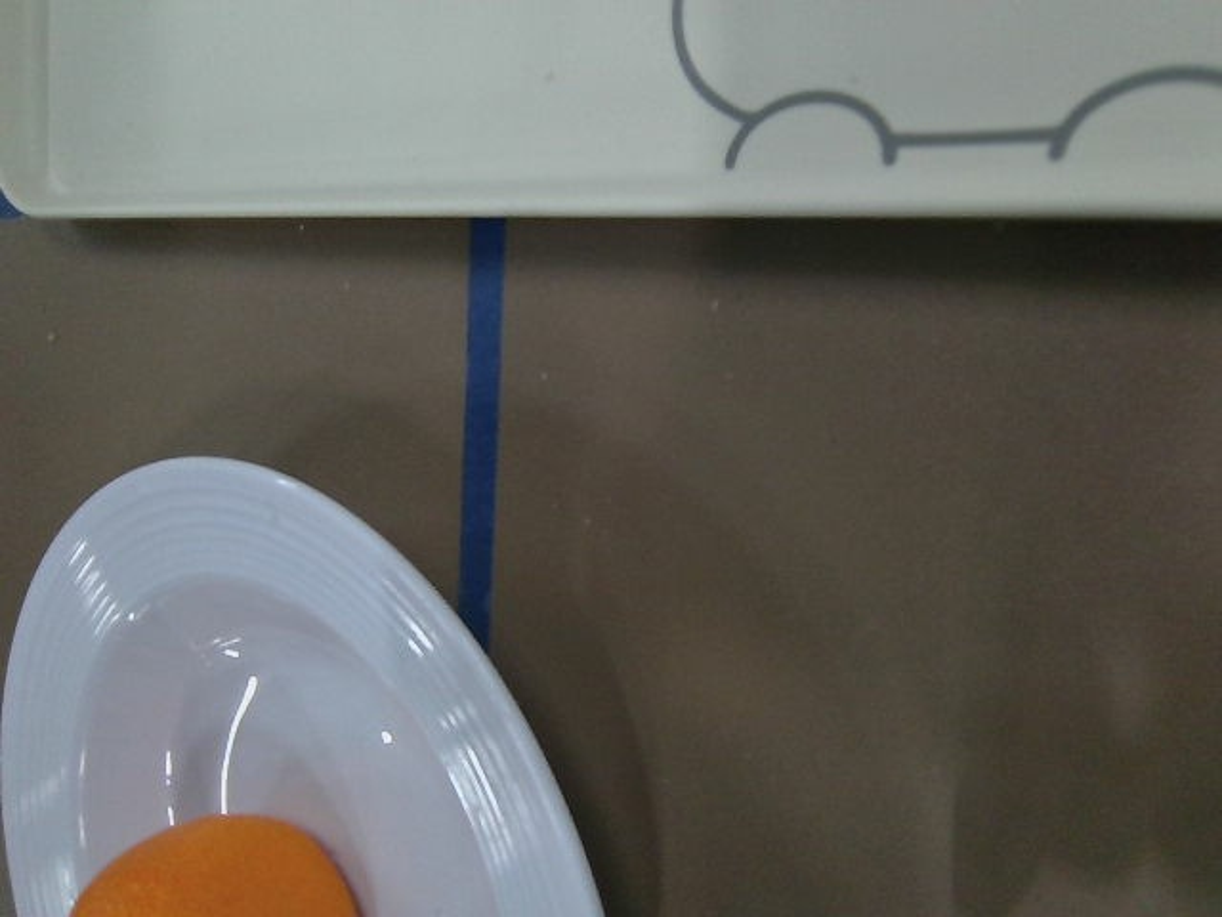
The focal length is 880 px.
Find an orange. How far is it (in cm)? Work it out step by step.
Location: (218, 864)
Edge pixels: (107, 866), (335, 866)
Span in pixels = 335 - 107 = 228 px
Real span ~ 5.4 cm
Distance from the camera = focal length * real span / span in pixels = 880 * 5.4 / 228 = 20.8 cm
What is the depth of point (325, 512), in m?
0.186
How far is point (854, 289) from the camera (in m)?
0.160
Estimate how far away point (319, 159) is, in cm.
22.5
